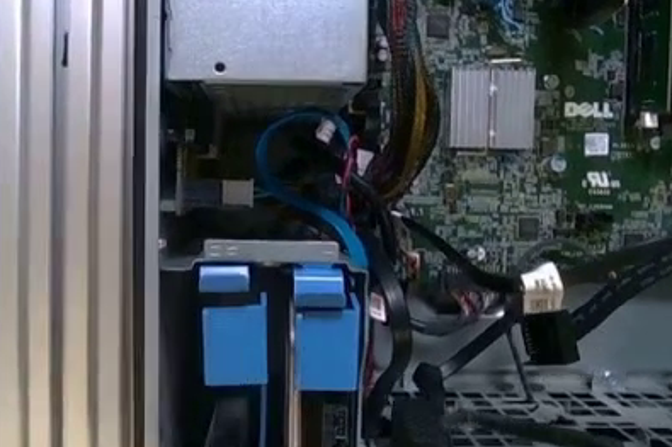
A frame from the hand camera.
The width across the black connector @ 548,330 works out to 1.3 cm.
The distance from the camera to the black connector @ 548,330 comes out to 17.4 cm.
